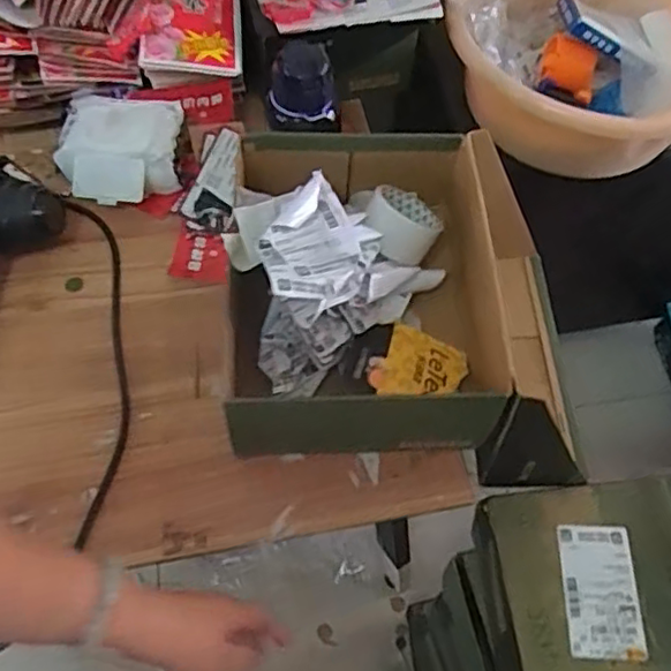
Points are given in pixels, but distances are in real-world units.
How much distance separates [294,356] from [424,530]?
743 mm

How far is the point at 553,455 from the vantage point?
819 millimetres

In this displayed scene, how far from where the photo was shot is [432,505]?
70.9 centimetres

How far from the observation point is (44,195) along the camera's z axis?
79.9 cm

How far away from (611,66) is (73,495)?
0.925 m

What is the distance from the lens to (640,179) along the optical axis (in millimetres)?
1073

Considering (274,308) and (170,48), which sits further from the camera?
(170,48)

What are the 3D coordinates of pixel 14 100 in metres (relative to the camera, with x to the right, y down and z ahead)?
(-0.417, -0.305, 0.921)

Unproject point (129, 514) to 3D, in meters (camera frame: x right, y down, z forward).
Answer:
(-0.193, 0.167, 0.695)

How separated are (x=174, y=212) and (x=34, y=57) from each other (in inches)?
10.16

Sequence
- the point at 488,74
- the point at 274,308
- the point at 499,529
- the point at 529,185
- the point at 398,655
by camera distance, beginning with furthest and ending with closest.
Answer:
the point at 398,655 > the point at 529,185 > the point at 488,74 > the point at 499,529 > the point at 274,308

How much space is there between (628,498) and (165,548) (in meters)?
0.500

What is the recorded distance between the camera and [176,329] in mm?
798

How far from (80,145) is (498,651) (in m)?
0.728

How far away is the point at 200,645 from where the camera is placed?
525 millimetres

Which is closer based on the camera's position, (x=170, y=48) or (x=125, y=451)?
(x=125, y=451)

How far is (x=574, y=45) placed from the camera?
1.021 m

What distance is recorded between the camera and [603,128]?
35.31 inches

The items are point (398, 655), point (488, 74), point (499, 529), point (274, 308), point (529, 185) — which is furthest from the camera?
point (398, 655)

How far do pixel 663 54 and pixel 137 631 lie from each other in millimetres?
1022

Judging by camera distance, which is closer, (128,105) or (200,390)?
(200,390)

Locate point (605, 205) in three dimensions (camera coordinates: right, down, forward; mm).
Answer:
(420, -202, 1093)

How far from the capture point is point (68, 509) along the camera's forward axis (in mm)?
698
